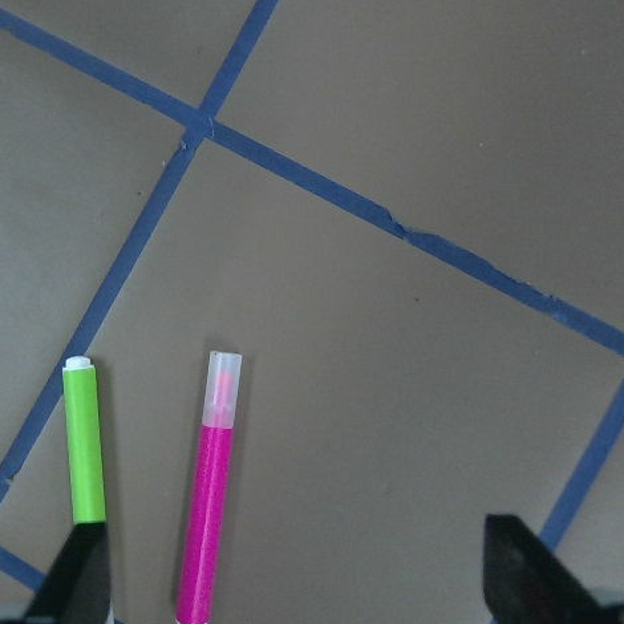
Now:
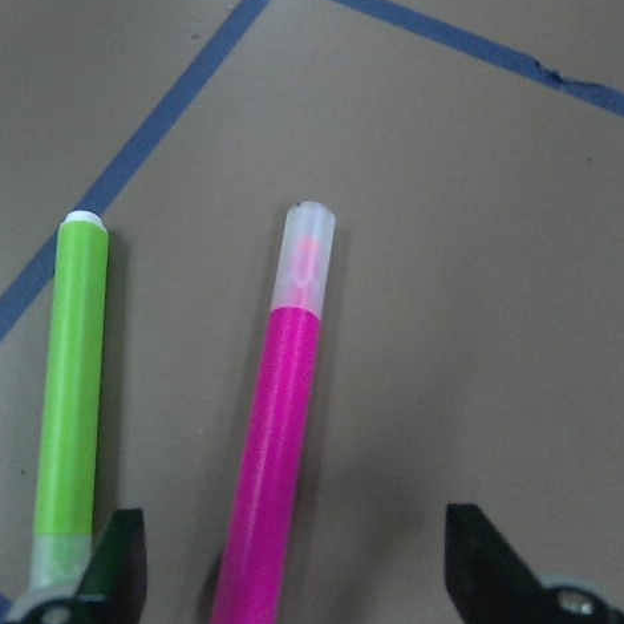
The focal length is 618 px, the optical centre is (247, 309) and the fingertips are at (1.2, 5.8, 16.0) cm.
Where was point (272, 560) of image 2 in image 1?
[209, 574]
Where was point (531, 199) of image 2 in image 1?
[374, 332]
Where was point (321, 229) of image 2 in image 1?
[231, 368]
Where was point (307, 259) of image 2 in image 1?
[222, 391]
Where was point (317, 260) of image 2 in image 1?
[229, 391]
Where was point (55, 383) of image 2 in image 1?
[75, 475]
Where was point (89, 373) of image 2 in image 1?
[95, 469]
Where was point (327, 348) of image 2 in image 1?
[239, 441]
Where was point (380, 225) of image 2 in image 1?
[273, 353]
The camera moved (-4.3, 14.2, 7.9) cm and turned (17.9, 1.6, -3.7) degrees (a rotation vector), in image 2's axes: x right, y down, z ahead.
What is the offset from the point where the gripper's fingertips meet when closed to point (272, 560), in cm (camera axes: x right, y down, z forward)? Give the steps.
Match in image 1: (209, 574)
Lens distortion: small
With the camera's turn undone = (209, 574) rotated by (-17.9, -1.6, 3.7) degrees = (153, 845)
Disparity in y = 845 - 560 = 285 px
Pixels from centre = 845 - 309 = 536 px
Depth = (focal length * move down - pixels from centre * move ahead) / disparity = (618 * 14.2 - 536 * 7.9) / 285 = (8775.6 - 4234.4) / 285 = 4541.2 / 285 = 15.9 cm
Right of the camera = (x - centre x) * depth / focal length = (272 - 247) * 15.9 / 618 = 0.6 cm
Down from the camera = (y - centre y) * depth / focal length = (560 - 309) * 15.9 / 618 = 6.5 cm
From the fingertips = (right, down, depth) - fingertips = (0.6, 6.5, 15.9) - (1.2, 5.8, 16.0) = (-0.6, 0.7, -0.1) cm
Is that point where the fingertips would close? yes
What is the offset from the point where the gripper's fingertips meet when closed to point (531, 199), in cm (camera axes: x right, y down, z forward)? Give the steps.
Match in image 1: (374, 332)
Lens distortion: small
With the camera's turn undone = (374, 332) rotated by (-17.9, -1.6, 3.7) degrees = (355, 542)
Disparity in y = 542 - 199 = 343 px
Pixels from centre = 542 - 309 = 233 px
Depth = (focal length * move down - pixels from centre * move ahead) / disparity = (618 * 14.2 - 233 * 7.9) / 343 = (8775.6 - 1840.7) / 343 = 6934.9 / 343 = 20.2 cm
Right of the camera = (x - centre x) * depth / focal length = (531 - 247) * 20.2 / 618 = 9.3 cm
Down from the camera = (y - centre y) * depth / focal length = (199 - 309) * 20.2 / 618 = -3.6 cm
From the fingertips = (right, down, depth) - fingertips = (9.3, -3.6, 20.2) - (1.2, 5.8, 16.0) = (8.1, -9.4, 4.2) cm
Is that point where the fingertips would close? no
